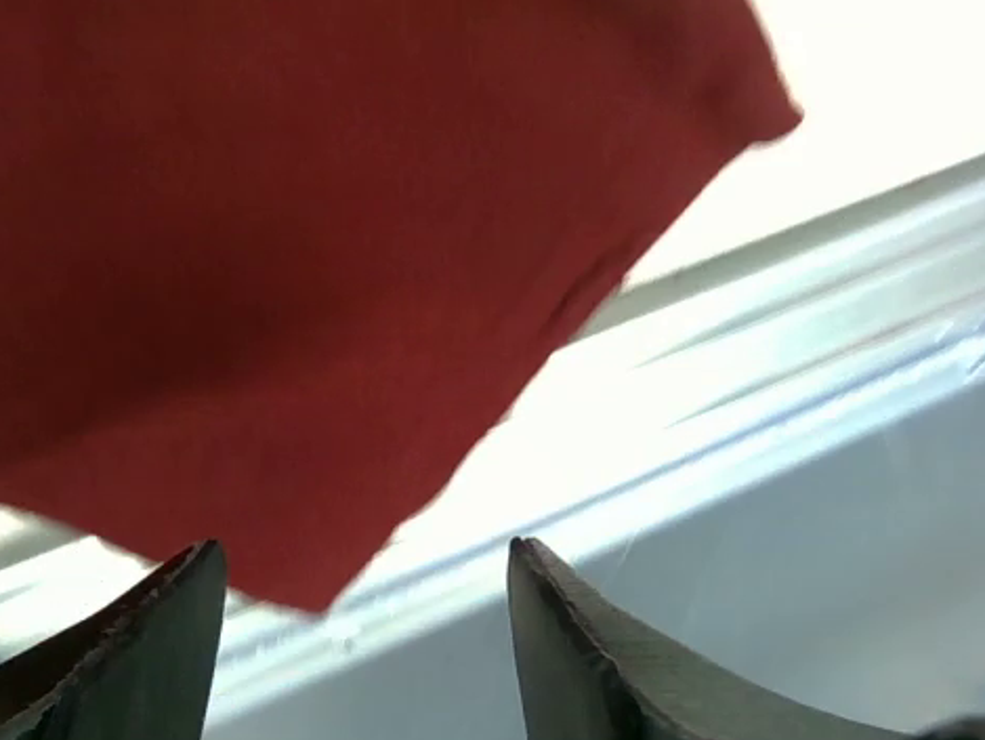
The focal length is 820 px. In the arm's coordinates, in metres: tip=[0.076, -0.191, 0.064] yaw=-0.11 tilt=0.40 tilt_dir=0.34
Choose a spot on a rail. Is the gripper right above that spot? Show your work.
Rail: pixel (820, 360)
Going straight down, the gripper lands at: (289, 372)
Gap right in the picture: about 0.172 m
Gap up in the picture: about -0.039 m
Picture right, in the arm's axes = (cos(yaw), sin(yaw)) = (cos(-0.11), sin(-0.11)) = (0.994, -0.110)
Picture up, in the arm's axes = (-sin(yaw), cos(yaw)) = (0.110, 0.994)
Move = gap right * picture right + gap up * picture up = 0.172 * (0.994, -0.110) + (-0.039) * (0.110, 0.994) = (0.167, -0.058) m
Goal = tip + move = (0.076, -0.191) + (0.167, -0.058) = (0.243, -0.249) m
Distance to move = sqrt(0.167^2 + (-0.058)^2) = 0.177 m
Lined up (within 0.02 m)? 0.177 >= 0.02, so no
